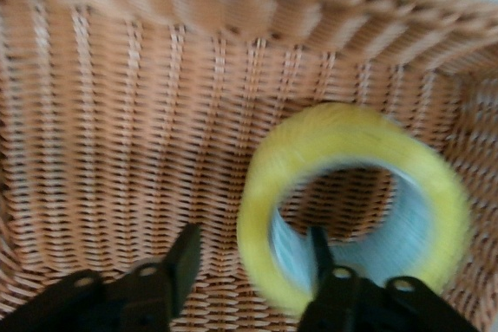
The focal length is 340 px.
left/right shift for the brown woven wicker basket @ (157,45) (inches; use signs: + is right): -2.1
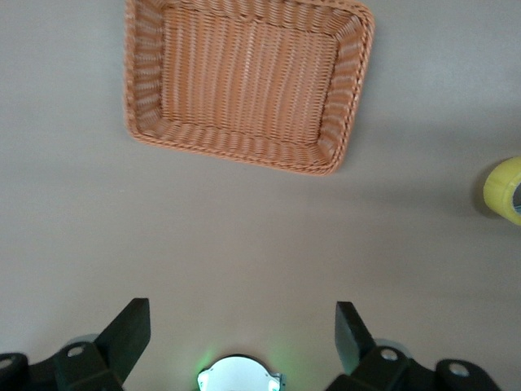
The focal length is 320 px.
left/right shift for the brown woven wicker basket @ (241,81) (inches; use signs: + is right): -1.0
